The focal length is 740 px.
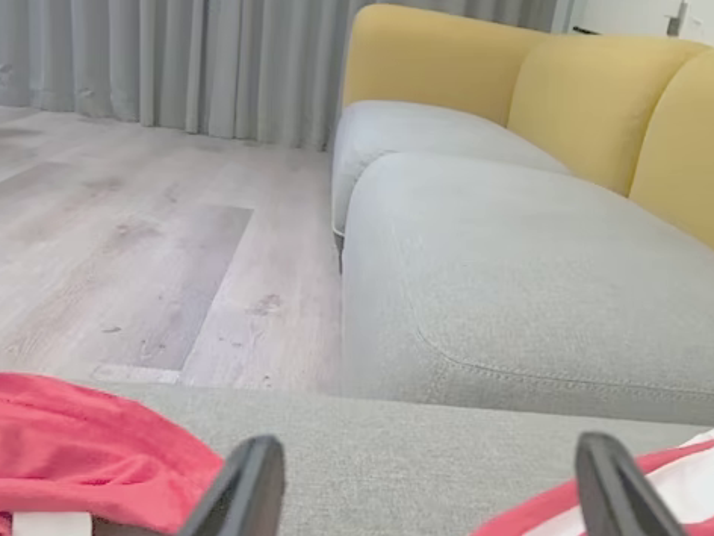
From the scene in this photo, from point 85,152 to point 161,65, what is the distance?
0.868 metres

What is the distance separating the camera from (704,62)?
1.469 m

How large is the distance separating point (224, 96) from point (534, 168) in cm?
230.3

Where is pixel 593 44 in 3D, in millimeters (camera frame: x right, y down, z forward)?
(642, -597, 2069)

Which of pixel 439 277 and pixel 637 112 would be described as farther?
pixel 637 112

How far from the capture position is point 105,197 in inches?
88.58

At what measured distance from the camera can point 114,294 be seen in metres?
1.534

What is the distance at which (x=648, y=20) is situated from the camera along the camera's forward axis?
2431 mm

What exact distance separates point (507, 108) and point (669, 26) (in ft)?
2.098

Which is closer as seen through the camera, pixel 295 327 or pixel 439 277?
pixel 439 277

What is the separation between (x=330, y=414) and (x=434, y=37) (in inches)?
98.25

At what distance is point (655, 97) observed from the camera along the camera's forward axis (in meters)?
1.617

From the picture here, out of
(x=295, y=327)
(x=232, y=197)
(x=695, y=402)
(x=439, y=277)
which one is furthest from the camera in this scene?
(x=232, y=197)

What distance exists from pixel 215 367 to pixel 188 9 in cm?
260.3

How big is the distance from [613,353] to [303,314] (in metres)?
1.001

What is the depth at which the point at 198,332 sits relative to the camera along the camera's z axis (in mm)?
1397

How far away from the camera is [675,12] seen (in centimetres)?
223.1

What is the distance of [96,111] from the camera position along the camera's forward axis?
3596 millimetres

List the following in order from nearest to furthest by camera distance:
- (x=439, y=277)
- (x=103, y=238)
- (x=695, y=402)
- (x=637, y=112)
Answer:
(x=695, y=402) < (x=439, y=277) < (x=637, y=112) < (x=103, y=238)

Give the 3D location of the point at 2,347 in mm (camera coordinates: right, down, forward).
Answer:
(-574, 132, 1246)

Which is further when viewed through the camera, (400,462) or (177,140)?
(177,140)

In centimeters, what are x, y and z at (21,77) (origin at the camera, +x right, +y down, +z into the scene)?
(-145.8, -81.3, 354.7)

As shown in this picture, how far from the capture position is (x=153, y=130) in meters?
3.498
